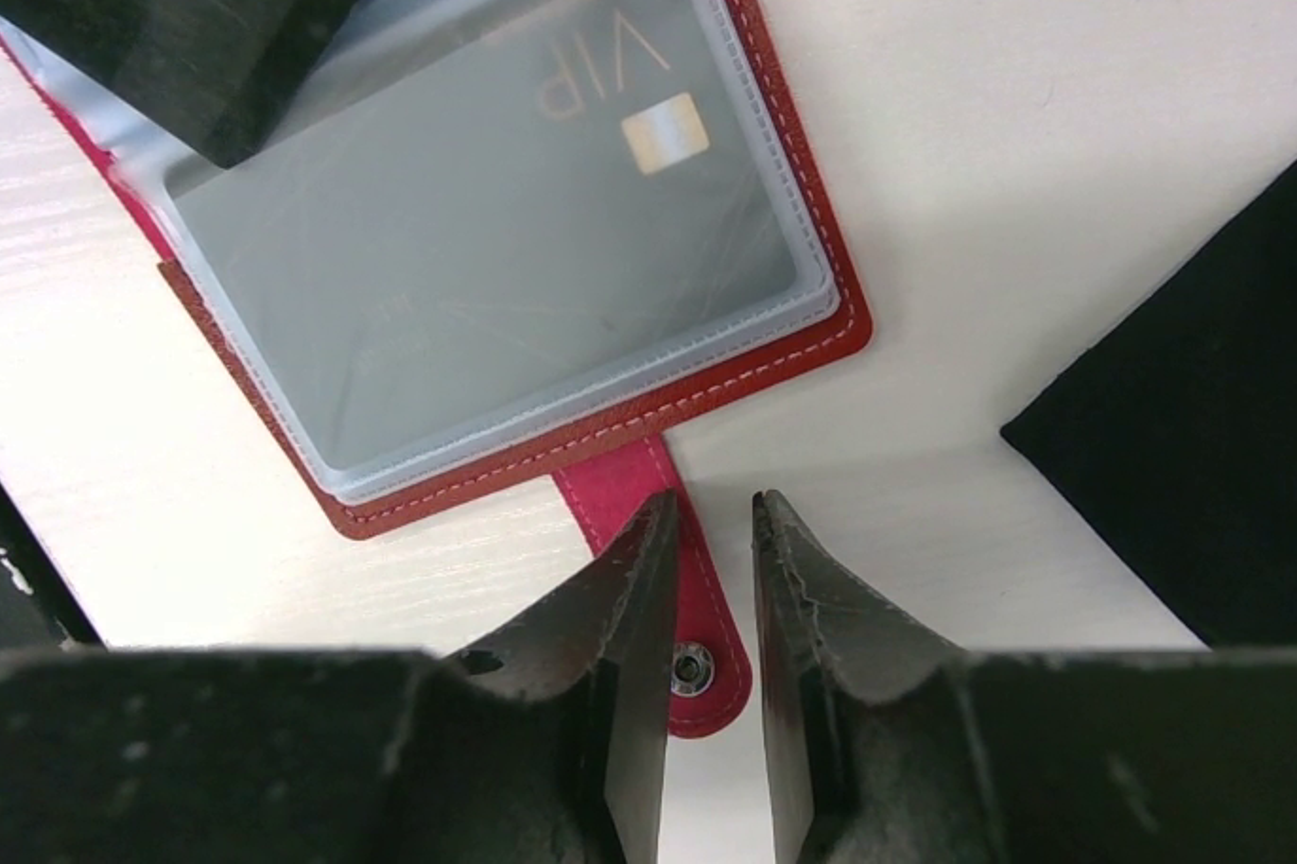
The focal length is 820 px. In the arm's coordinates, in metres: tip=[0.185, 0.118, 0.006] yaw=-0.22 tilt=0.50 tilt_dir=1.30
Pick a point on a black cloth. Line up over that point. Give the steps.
Black cloth: pixel (1279, 433)
Where the gripper would land: (712, 498)
Gap right in the image ≈ 0.097 m
Gap up in the image ≈ 0.017 m
Image right, in the arm's axes = (cos(yaw), sin(yaw)) = (cos(-0.22), sin(-0.22)) = (0.976, -0.218)
Image up, in the arm's axes = (-sin(yaw), cos(yaw)) = (0.218, 0.976)
Move = gap right × image right + gap up × image up = 0.097 × (0.976, -0.218) + 0.017 × (0.218, 0.976) = (0.098, -0.005) m
New position = tip + move = (0.185, 0.118) + (0.098, -0.005) = (0.283, 0.113) m
Length of the move = √(0.098² + (-0.005)²) = 0.098 m
Lined up already (within 0.02 m)? 0.098 ≥ 0.02, so no
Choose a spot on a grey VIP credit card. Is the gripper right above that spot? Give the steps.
Grey VIP credit card: pixel (517, 241)
Where the gripper would land: (712, 498)
Gap right in the image ≈ -0.030 m
Gap up in the image ≈ 0.050 m
Image right, in the arm's axes = (cos(yaw), sin(yaw)) = (cos(-0.22), sin(-0.22)) = (0.976, -0.218)
Image up, in the arm's axes = (-sin(yaw), cos(yaw)) = (0.218, 0.976)
Move = gap right × image right + gap up × image up = -0.030 × (0.976, -0.218) + 0.050 × (0.218, 0.976) = (-0.018, 0.055) m
New position = tip + move = (0.185, 0.118) + (-0.018, 0.055) = (0.167, 0.173) m
Length of the move = √((-0.018)² + 0.055²) = 0.058 m
Lined up (within 0.02 m)? 0.058 ≥ 0.02, so no
